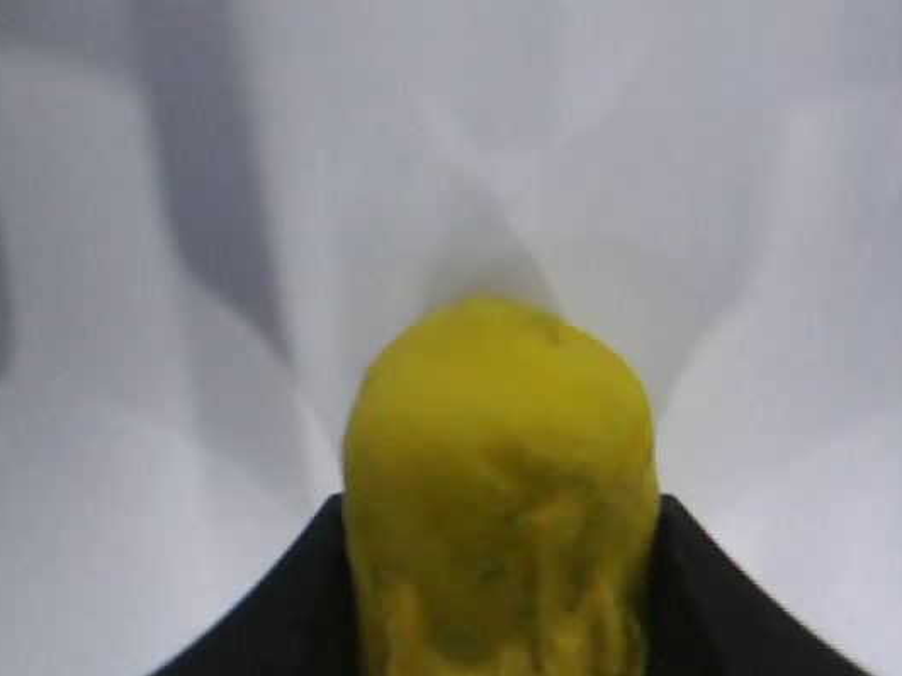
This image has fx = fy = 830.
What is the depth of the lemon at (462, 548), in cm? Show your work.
True span: about 3.7 cm
Endpoints: (349, 548), (649, 548)
Span in the image = 649 - 349 = 300 px
Distance = focal length * true span / span in the image = 830 * 3.7 / 300 = 10.2 cm
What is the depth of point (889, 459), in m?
0.14
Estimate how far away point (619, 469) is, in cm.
10.2
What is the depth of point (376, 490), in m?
0.10
